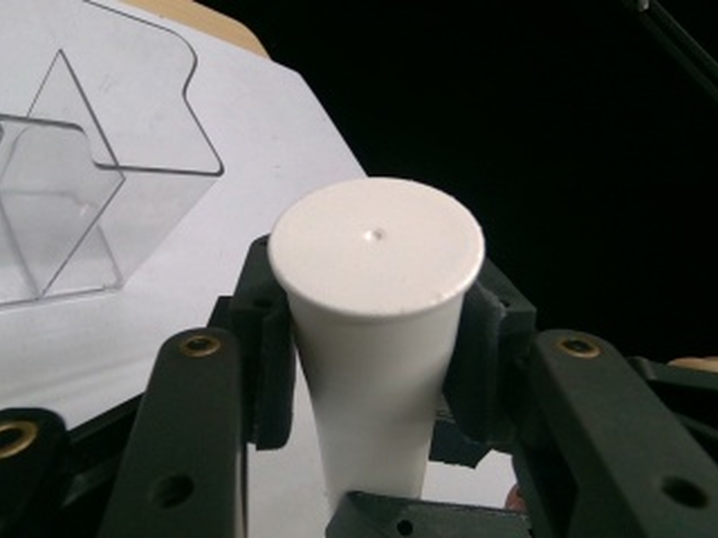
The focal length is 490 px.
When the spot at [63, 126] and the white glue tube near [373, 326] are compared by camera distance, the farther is the spot at [63, 126].
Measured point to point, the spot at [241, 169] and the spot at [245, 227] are 5.8 centimeters apart.
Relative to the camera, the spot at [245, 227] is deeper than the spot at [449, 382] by 23.1 centimeters.
